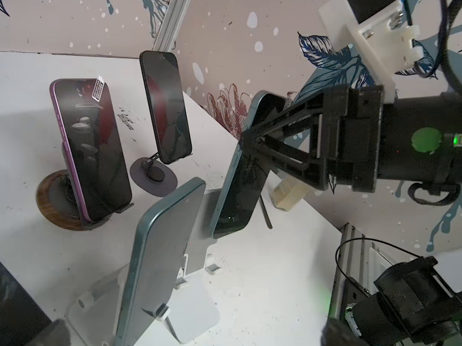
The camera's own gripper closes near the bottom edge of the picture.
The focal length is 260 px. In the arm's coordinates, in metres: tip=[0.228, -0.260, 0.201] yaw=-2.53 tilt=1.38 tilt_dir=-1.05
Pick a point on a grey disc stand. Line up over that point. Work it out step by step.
Grey disc stand: at (153, 176)
Spot straight below the gripper: below the image
Error right in the image: about 0.015 m
Error up in the image: about 0.305 m
Image right, in the arm's axes = (cos(yaw), sin(yaw)) = (cos(-2.53), sin(-2.53)) = (-0.819, -0.574)
Image up, in the arm's axes = (-sin(yaw), cos(yaw)) = (0.574, -0.819)
Move = error right * image right + error up * image up = 0.015 * (-0.819, -0.574) + 0.305 * (0.574, -0.819) = (0.163, -0.258) m
Target = tip + move = (0.228, -0.260) + (0.163, -0.258) = (0.391, -0.518) m
Distance to move = sqrt(0.163^2 + (-0.258)^2) = 0.305 m
Lined up before the move (within 0.02 m)? 0.305 >= 0.02, so no
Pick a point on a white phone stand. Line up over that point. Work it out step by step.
White phone stand: at (195, 308)
Spot straight below the gripper: below the image
Error right in the image: about 0.097 m
Error up in the image: about 0.118 m
Image right, in the arm's axes = (cos(yaw), sin(yaw)) = (cos(-2.53), sin(-2.53)) = (-0.819, -0.574)
Image up, in the arm's axes = (-sin(yaw), cos(yaw)) = (0.574, -0.819)
Move = error right * image right + error up * image up = 0.097 * (-0.819, -0.574) + 0.118 * (0.574, -0.819) = (-0.012, -0.152) m
Target = tip + move = (0.228, -0.260) + (-0.012, -0.152) = (0.216, -0.412) m
Distance to move = sqrt((-0.012)^2 + (-0.152)^2) = 0.152 m
Lined up before the move (within 0.02 m)? 0.152 >= 0.02, so no
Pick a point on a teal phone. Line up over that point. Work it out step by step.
Teal phone: at (240, 192)
Spot straight below the gripper: below the image
Error right in the image: about 0.080 m
Error up in the image: about 0.163 m
Image right, in the arm's axes = (cos(yaw), sin(yaw)) = (cos(-2.53), sin(-2.53)) = (-0.819, -0.574)
Image up, in the arm's axes = (-sin(yaw), cos(yaw)) = (0.574, -0.819)
Move = error right * image right + error up * image up = 0.080 * (-0.819, -0.574) + 0.163 * (0.574, -0.819) = (0.028, -0.179) m
Target = tip + move = (0.228, -0.260) + (0.028, -0.179) = (0.256, -0.439) m
Distance to move = sqrt(0.028^2 + (-0.179)^2) = 0.181 m
Lined up before the move (within 0.02 m)? 0.181 >= 0.02, so no
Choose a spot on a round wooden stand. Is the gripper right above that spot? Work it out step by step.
Round wooden stand: at (49, 204)
Spot straight below the gripper: below the image
Error right in the image: about -0.103 m
Error up in the image: about 0.187 m
Image right, in the arm's axes = (cos(yaw), sin(yaw)) = (cos(-2.53), sin(-2.53)) = (-0.819, -0.574)
Image up, in the arm's axes = (-sin(yaw), cos(yaw)) = (0.574, -0.819)
Move = error right * image right + error up * image up = -0.103 * (-0.819, -0.574) + 0.187 * (0.574, -0.819) = (0.192, -0.094) m
Target = tip + move = (0.228, -0.260) + (0.192, -0.094) = (0.420, -0.354) m
Distance to move = sqrt(0.192^2 + (-0.094)^2) = 0.214 m
Lined up (within 0.02 m)? 0.214 >= 0.02, so no
